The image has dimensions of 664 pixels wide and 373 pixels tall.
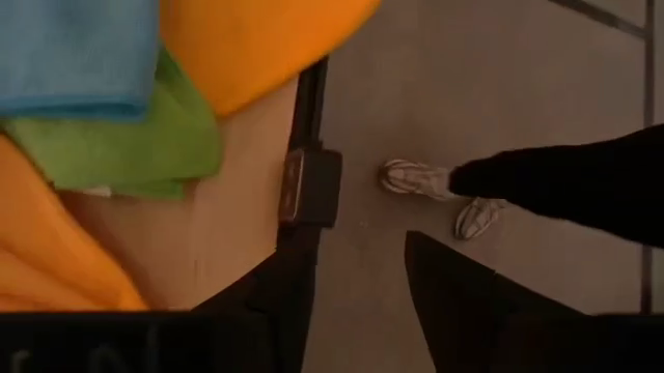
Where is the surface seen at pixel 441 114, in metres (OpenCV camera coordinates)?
(0.402, -0.283, 1.260)

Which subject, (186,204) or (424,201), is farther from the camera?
(424,201)

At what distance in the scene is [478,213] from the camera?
124.6cm

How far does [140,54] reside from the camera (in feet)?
0.53

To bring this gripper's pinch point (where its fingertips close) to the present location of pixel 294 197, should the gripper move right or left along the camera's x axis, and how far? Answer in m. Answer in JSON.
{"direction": "left", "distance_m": 0.034}

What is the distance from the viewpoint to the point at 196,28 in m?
0.23

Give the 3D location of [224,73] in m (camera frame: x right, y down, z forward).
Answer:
(-0.075, -0.079, 0.228)

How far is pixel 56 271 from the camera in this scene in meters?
0.19

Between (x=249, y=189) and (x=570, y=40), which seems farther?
(x=570, y=40)

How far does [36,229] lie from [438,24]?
1.40 meters

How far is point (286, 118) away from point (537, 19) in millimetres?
1674

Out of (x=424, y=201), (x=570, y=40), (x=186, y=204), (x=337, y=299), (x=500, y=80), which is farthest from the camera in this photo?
(x=570, y=40)

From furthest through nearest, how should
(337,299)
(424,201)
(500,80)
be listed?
(500,80), (424,201), (337,299)

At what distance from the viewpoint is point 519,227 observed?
1.34 metres

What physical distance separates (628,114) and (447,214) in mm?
1146

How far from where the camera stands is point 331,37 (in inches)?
9.81

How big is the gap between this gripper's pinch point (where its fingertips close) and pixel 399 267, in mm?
1109

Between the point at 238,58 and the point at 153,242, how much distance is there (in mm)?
135

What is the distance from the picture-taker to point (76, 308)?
18.1 cm

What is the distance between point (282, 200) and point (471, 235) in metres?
1.14

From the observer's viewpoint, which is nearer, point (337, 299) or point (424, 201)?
point (337, 299)

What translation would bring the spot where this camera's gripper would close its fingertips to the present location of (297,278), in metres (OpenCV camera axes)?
(-0.019, 0.001, -0.033)

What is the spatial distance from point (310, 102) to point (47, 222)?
17.8 cm

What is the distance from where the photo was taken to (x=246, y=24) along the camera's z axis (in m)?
0.23

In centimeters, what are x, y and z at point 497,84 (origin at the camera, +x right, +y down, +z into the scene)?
(66.3, -42.8, 135.7)

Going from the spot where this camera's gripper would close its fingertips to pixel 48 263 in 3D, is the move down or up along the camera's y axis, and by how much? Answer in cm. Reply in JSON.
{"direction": "down", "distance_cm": 2.2}

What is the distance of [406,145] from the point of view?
1.21 meters
